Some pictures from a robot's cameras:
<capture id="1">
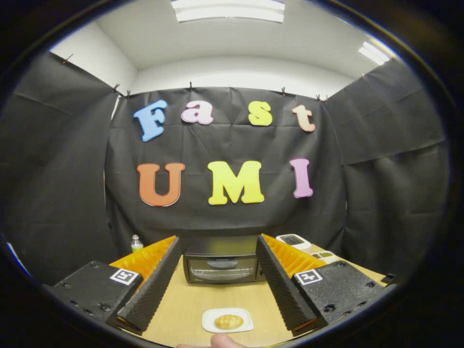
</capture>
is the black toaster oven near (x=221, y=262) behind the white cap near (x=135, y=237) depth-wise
No.

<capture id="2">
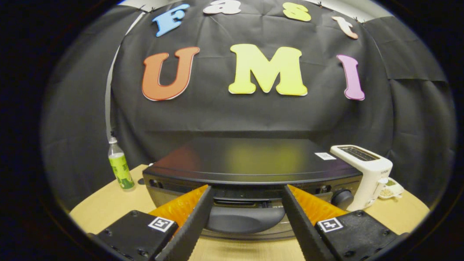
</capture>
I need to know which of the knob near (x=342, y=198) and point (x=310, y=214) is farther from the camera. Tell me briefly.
It would be the knob near (x=342, y=198).

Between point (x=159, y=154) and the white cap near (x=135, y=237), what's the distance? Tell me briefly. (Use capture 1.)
Straight line: 61.8 centimeters.

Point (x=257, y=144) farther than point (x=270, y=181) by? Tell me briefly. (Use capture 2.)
By about 17.8 centimeters.

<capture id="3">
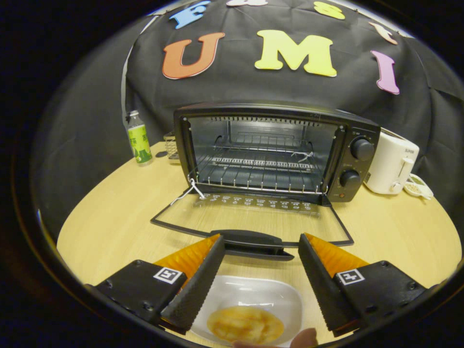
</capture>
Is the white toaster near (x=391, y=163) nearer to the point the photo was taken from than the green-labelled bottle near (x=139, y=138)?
Yes.

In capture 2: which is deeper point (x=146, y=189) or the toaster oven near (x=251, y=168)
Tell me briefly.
It would be point (x=146, y=189).

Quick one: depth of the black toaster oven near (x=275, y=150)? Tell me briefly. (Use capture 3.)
41.2 centimeters or so.

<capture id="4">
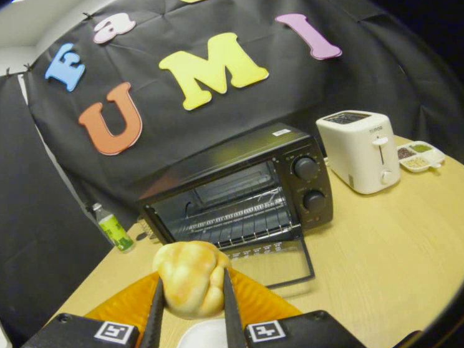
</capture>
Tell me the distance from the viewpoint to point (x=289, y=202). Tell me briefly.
Point (x=289, y=202) sits about 32.8 centimeters away.

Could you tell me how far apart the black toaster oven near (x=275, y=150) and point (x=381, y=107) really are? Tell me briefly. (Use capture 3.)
I'd say 64.0 centimeters.

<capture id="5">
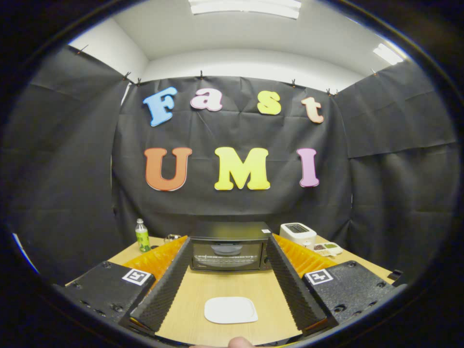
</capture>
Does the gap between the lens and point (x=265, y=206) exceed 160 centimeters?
No.

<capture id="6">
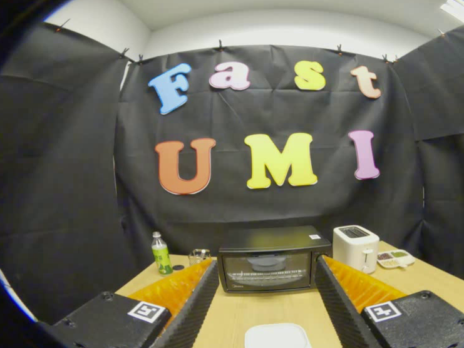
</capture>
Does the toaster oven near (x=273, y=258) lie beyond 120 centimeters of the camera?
No.

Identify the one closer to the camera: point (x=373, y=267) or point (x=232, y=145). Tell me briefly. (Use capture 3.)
The closer one is point (x=373, y=267).

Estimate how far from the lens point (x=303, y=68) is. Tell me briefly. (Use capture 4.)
Somewhere near 64.2 centimeters.

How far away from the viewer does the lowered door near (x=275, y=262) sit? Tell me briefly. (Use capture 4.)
Looks like 31.4 centimeters.

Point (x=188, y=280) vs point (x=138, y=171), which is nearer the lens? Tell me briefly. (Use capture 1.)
Point (x=188, y=280).

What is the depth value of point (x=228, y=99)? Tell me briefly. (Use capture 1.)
It's 109.4 centimeters away.

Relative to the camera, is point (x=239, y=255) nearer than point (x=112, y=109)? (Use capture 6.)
Yes.

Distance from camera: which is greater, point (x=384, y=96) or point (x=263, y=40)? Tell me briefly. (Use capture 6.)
That would be point (x=263, y=40).

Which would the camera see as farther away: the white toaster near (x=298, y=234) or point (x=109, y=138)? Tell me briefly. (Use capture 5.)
Point (x=109, y=138) is the more distant one.

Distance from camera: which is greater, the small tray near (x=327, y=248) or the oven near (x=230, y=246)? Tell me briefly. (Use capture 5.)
That's the small tray.

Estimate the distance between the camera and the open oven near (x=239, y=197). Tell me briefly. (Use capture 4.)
It's about 53.2 centimeters away.

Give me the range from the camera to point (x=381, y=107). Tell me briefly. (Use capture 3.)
It's 39.3 centimeters away.

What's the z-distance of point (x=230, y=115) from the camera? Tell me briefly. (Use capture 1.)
107.3 centimeters.

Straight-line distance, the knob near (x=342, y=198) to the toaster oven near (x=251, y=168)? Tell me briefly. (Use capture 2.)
Around 14.6 centimeters, point to point.

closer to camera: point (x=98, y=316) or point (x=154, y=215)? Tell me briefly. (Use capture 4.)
Should be point (x=98, y=316).

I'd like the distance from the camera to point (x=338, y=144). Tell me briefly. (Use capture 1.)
That's 110.7 centimeters.

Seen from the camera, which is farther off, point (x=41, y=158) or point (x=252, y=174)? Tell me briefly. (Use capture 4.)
Looks like point (x=41, y=158).

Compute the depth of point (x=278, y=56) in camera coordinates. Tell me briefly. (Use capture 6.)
103.3 centimeters or so.

